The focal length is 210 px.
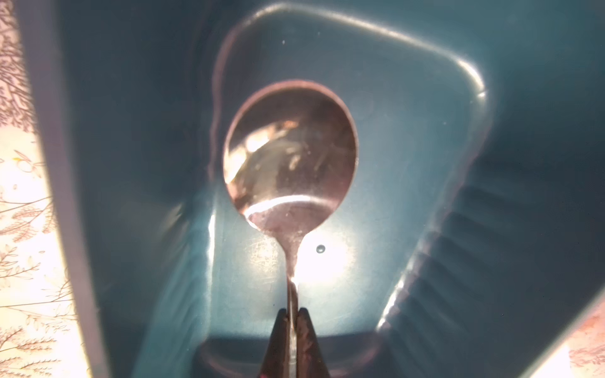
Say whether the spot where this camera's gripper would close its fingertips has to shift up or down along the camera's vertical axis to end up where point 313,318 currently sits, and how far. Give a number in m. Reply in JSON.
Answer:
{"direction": "down", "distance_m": 0.030}

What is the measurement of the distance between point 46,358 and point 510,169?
0.975 feet

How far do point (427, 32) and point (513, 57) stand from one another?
3.3 cm

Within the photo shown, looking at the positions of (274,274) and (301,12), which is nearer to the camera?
(301,12)

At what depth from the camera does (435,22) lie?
0.083 metres

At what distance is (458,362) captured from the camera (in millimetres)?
115

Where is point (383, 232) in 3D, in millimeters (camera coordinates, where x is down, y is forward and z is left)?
(21, 132, -56)

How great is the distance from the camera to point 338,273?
0.459 ft

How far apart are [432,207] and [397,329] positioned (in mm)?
88

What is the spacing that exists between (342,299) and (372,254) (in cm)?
3.8

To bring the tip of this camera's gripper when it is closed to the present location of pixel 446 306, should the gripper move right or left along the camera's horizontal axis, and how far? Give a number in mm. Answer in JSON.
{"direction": "right", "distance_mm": 92}

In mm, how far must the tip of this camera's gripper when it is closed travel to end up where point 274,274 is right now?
41

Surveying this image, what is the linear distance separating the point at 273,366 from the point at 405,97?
0.379ft

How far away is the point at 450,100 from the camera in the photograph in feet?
0.341

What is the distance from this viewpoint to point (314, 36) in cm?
8.5

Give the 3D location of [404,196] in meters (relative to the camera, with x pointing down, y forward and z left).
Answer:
(-0.001, 0.123, -0.064)

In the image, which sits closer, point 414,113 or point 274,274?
point 414,113

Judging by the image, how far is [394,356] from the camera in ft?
0.507

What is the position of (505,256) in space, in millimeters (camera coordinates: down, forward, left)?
(26, 101, -102)

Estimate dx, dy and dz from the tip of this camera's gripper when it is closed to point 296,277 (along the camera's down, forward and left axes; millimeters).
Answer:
(-4, 41, -3)

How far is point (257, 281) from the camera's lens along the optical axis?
0.133 m

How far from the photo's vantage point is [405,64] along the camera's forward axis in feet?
0.308

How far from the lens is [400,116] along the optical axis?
0.342 ft

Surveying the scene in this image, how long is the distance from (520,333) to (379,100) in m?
0.115
